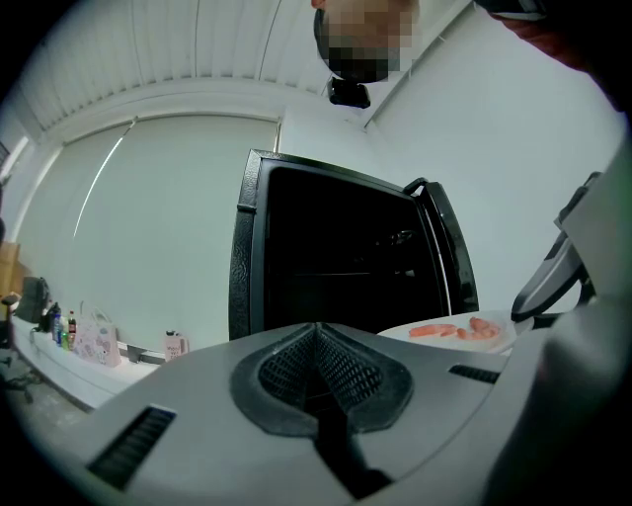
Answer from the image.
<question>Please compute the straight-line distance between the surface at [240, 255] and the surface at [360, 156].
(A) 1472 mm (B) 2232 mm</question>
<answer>(A) 1472 mm</answer>
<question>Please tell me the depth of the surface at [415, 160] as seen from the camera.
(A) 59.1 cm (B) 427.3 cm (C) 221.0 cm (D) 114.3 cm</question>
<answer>(D) 114.3 cm</answer>
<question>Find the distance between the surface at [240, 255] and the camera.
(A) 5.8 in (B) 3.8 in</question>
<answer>(A) 5.8 in</answer>
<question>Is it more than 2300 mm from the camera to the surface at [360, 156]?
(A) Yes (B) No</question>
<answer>(B) No</answer>
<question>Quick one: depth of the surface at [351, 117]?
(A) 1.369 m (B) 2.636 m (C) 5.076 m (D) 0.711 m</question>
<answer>(A) 1.369 m</answer>
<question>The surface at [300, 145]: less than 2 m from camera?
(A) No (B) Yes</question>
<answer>(B) Yes</answer>
